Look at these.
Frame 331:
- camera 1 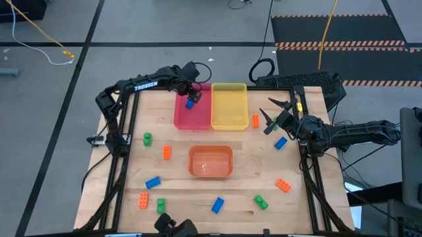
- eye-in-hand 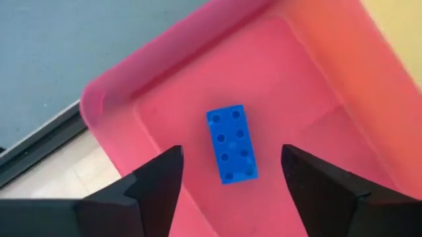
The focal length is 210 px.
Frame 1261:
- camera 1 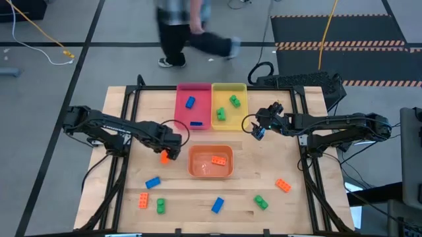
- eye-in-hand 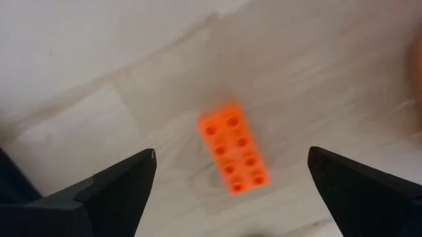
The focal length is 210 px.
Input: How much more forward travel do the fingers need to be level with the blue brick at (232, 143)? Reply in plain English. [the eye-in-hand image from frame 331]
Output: I'd say 59 mm.
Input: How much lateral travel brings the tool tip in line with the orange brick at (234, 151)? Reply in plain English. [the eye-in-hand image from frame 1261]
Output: 5 mm to the right to line up with the orange brick at (234, 151).
